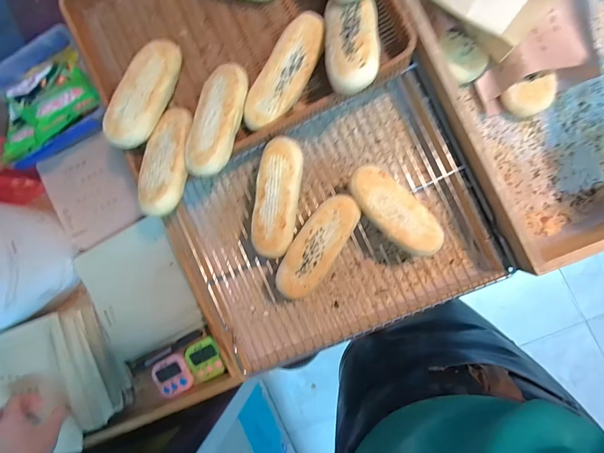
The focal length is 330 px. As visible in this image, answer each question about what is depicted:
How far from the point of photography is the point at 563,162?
0.44m

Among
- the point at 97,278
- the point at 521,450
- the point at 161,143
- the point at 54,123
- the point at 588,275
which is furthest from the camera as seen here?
the point at 588,275

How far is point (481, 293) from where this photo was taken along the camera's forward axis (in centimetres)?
133.1

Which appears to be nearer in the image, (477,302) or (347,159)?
(347,159)

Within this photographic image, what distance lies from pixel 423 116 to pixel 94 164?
53.2 centimetres

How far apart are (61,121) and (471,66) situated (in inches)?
23.33

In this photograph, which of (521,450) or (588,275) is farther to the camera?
(588,275)

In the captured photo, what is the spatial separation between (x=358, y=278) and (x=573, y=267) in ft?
3.74

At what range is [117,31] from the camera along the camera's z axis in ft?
1.59

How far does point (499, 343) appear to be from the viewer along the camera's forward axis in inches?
21.80

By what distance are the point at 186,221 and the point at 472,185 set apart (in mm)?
404

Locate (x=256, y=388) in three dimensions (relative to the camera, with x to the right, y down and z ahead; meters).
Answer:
(-0.165, 0.584, 1.176)

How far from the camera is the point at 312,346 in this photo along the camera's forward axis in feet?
1.52

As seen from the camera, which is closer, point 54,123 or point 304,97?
point 304,97

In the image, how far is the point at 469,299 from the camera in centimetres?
133.7

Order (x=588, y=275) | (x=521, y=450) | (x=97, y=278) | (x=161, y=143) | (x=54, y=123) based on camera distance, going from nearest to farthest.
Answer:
1. (x=521, y=450)
2. (x=161, y=143)
3. (x=54, y=123)
4. (x=97, y=278)
5. (x=588, y=275)

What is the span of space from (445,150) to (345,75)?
16.7cm

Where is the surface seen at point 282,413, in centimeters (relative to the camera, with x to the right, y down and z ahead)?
(-8.1, 77.0, 134.1)

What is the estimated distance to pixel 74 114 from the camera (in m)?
0.50

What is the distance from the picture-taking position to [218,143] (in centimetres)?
39.6

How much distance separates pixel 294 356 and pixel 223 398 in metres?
0.76

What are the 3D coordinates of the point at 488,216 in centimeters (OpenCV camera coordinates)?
(24.3, -1.3, 42.3)

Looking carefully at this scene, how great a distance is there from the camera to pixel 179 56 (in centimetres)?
45.1
